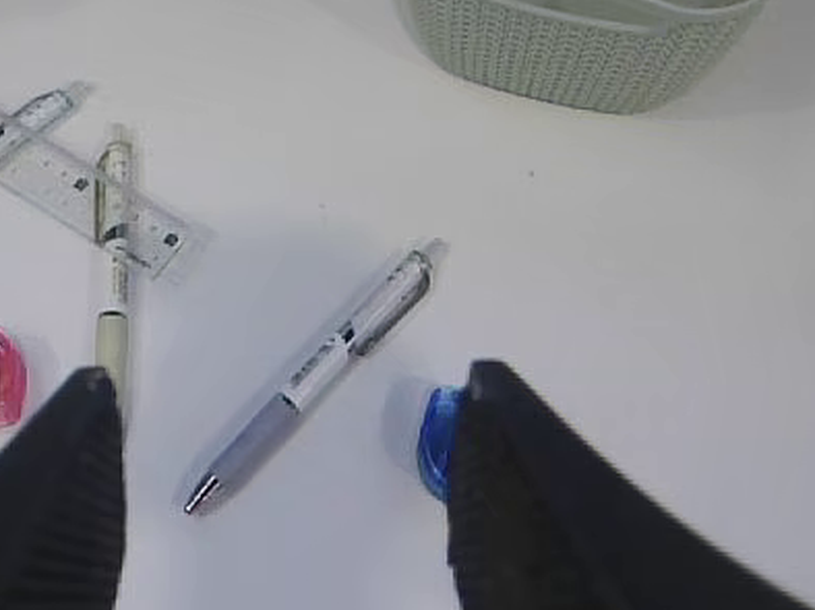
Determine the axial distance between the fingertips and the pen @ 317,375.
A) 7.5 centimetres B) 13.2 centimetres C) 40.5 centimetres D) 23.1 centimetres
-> D
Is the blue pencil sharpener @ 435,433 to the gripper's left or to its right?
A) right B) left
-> A
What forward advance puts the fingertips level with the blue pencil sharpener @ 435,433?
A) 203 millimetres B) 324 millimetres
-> A
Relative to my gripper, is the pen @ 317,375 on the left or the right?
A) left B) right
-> B
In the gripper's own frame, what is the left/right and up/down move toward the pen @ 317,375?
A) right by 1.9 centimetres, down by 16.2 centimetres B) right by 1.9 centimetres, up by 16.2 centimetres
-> A
